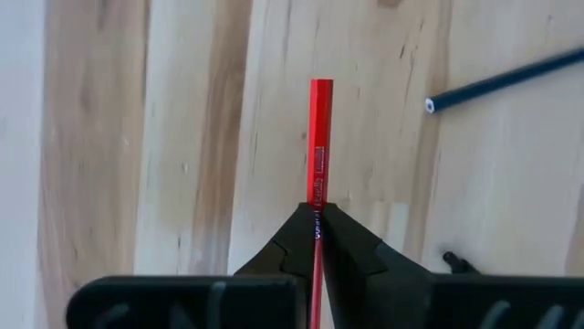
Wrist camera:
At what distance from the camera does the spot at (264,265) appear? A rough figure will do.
0.06 meters.
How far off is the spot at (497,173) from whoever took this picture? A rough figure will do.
0.15 meters.
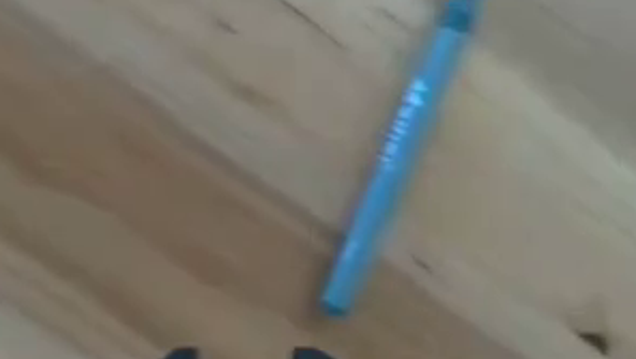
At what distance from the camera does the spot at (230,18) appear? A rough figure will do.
0.17 meters.
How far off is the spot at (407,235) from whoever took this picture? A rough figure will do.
0.19 meters.
